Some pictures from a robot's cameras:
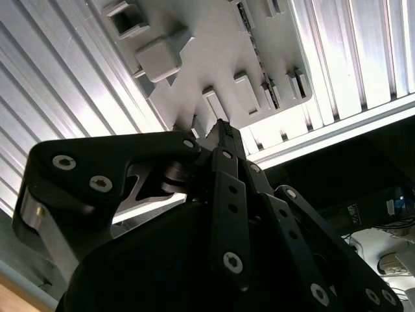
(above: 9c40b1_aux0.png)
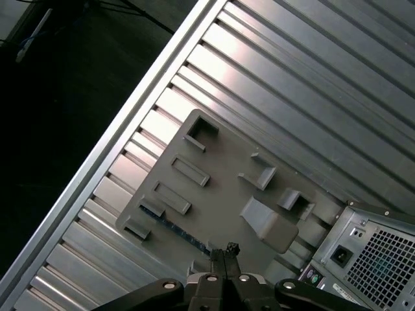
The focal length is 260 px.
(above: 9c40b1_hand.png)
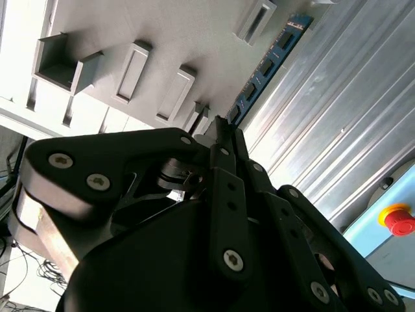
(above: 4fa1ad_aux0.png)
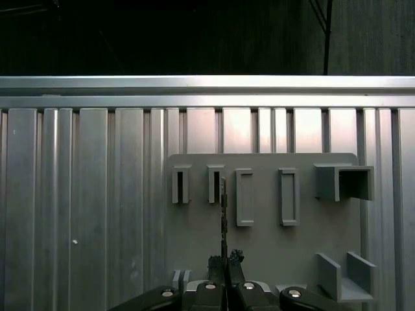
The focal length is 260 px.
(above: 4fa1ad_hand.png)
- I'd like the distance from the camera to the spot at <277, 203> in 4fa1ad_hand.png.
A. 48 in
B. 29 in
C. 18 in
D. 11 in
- D.
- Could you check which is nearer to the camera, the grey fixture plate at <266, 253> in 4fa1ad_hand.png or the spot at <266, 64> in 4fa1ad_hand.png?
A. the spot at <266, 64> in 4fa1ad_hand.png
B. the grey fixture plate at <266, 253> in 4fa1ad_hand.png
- B.
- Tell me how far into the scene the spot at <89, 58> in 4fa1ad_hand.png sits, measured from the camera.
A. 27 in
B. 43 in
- B.
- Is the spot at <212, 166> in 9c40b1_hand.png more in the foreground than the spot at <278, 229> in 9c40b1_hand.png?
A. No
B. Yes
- A.
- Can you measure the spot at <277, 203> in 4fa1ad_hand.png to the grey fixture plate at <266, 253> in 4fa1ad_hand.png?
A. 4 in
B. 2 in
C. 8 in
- B.
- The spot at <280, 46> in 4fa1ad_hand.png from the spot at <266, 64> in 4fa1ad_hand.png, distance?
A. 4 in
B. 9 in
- A.
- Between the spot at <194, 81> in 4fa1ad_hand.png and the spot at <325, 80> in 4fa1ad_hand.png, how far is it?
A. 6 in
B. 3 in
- A.
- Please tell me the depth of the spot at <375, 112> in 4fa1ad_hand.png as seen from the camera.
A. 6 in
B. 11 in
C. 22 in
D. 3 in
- B.
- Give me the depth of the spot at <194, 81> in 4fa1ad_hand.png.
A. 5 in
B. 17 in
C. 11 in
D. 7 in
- C.
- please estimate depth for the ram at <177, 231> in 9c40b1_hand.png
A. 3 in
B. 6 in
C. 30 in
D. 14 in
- D.
